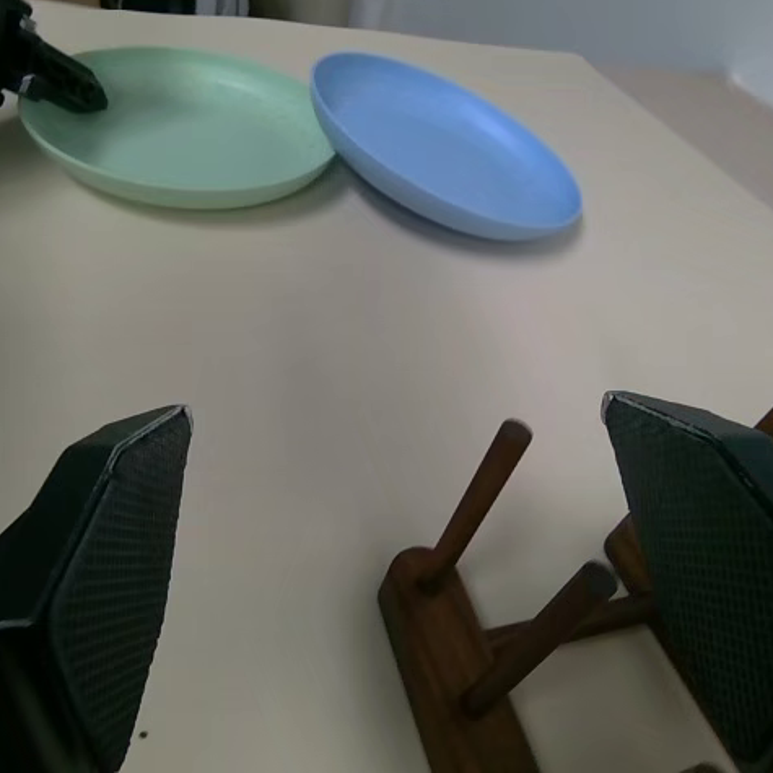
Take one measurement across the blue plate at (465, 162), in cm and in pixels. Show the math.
Physical size ≈ 19.7 cm
Opposite edges: (311, 85), (576, 218)
Size in pixels = √((576 − 311)² + (218 − 85)²) = 297 px
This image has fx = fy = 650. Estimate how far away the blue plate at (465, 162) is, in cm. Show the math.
Distance = focal length × physical size ÷ size in pixels = 650 × 19.7 ÷ 297 = 43.1 cm
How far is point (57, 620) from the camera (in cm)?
5.8
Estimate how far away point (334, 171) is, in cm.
41.7
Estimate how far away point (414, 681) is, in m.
0.193
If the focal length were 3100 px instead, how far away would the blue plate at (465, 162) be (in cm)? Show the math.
Distance = focal length × physical size ÷ size in pixels = 3100 × 19.7 ÷ 297 = 205.6 cm
